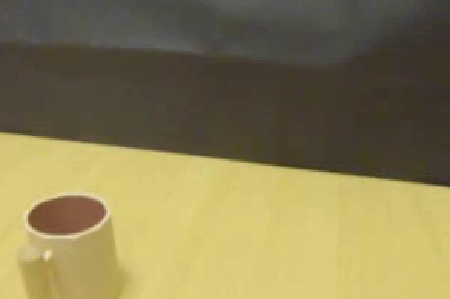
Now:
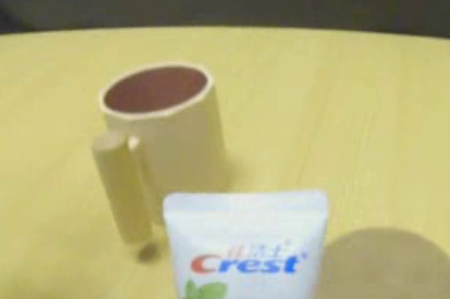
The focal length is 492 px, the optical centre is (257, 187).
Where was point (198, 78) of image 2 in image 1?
[100, 210]
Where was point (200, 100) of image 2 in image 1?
[100, 227]
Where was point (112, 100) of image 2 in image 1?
[33, 220]
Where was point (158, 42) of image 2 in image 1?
[76, 160]
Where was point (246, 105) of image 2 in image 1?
[140, 227]
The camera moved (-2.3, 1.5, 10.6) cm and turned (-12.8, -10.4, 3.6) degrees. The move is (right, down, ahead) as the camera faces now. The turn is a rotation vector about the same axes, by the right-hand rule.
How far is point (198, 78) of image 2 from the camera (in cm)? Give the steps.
Match in image 1: (100, 210)
Lens distortion: too large to triangulate
Depth ≈ 31.9 cm
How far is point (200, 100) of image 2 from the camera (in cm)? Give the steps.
Match in image 1: (100, 227)
Lens distortion: too large to triangulate
Depth ≈ 28.7 cm
